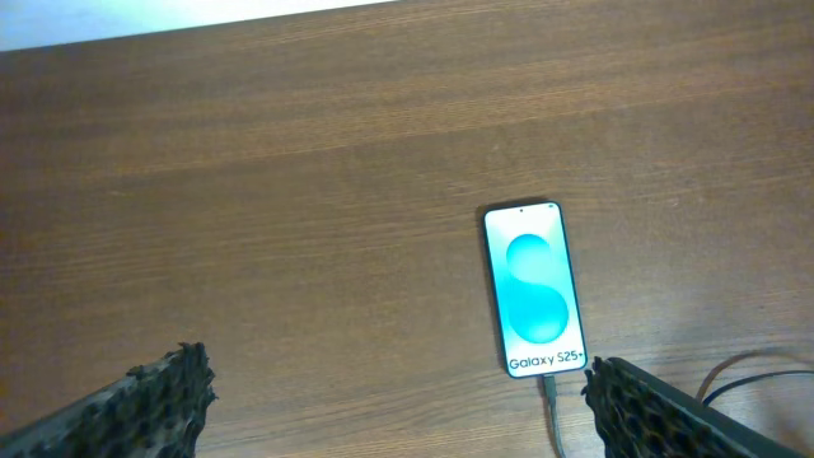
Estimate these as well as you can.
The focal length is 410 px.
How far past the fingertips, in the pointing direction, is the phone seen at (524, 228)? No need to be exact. 28cm
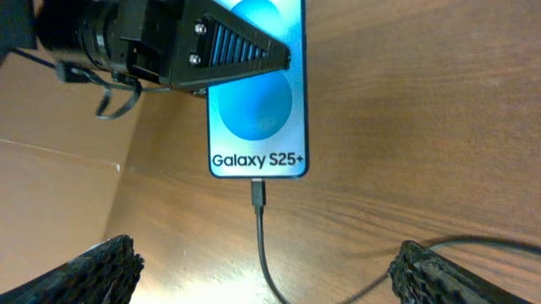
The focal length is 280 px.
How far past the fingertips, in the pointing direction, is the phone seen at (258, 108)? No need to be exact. 12cm
